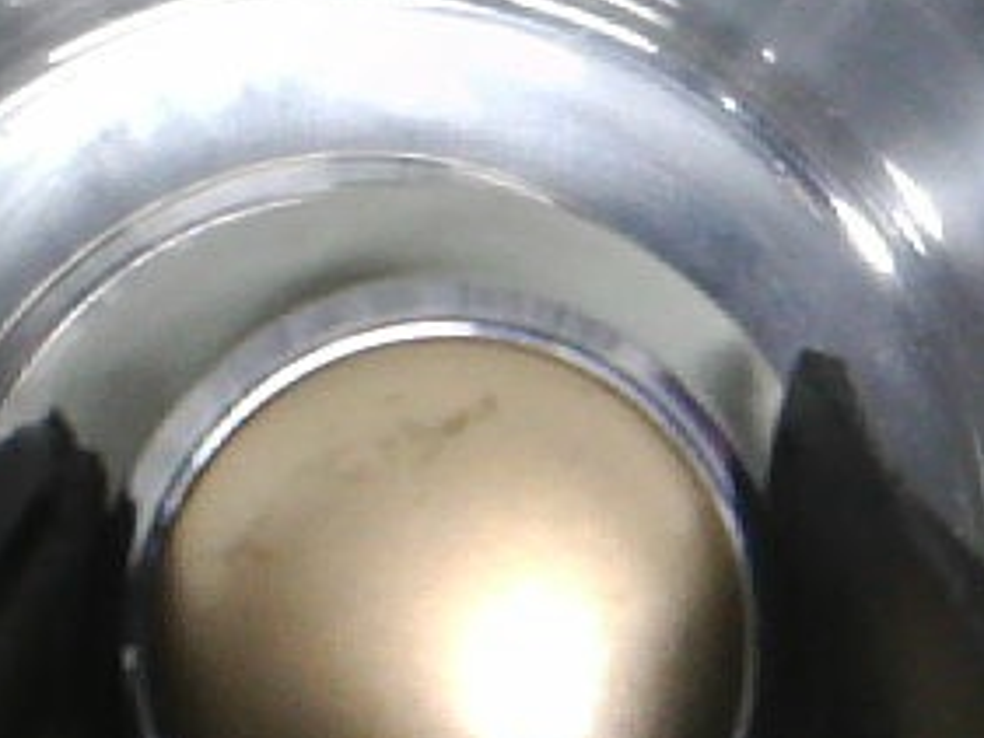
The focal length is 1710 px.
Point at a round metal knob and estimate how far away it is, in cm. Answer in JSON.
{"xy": [446, 648], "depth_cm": 10.5}
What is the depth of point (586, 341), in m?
0.113
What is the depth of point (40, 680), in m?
0.099
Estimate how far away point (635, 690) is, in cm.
10.5
